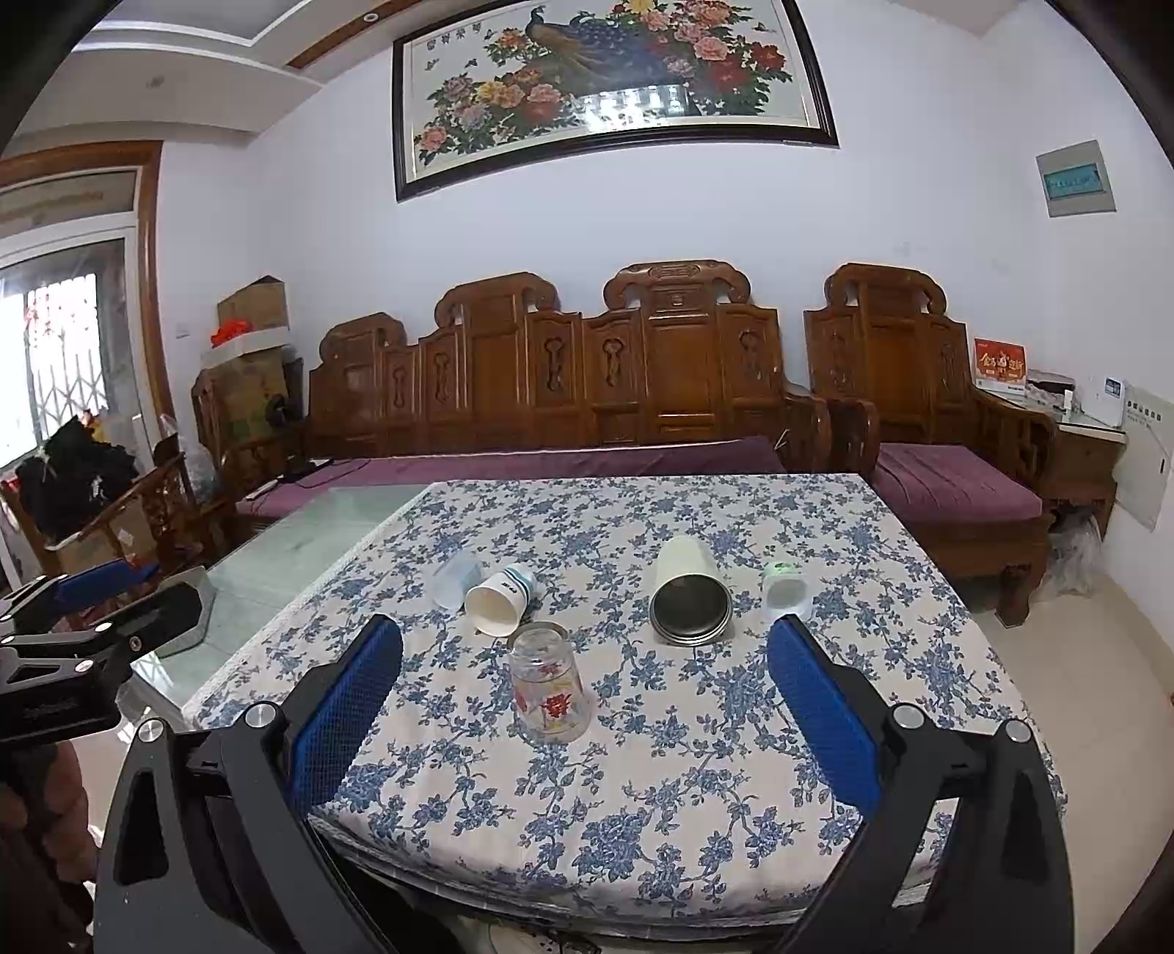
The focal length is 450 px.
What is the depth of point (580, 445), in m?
1.616
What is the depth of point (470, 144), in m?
1.393
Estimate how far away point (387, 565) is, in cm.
70.7
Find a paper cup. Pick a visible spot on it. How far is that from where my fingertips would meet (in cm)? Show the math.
Where the fingertips would meet: at (588, 619), depth ≈ 12.9 cm
Paper cup: at (495, 604), depth ≈ 50.9 cm
Forward = object depth - fingertip depth = 50.9 - 12.9 = 38.0 cm
Right of the fingertips ≈ -10.4 cm
Down from the fingertips ≈ 9.0 cm
Straight-line distance = sqrt(forward^2 + right^2 + down^2) = sqrt(38.0^2 + (-10.4)^2 + 9.0^2) = 40.4 cm
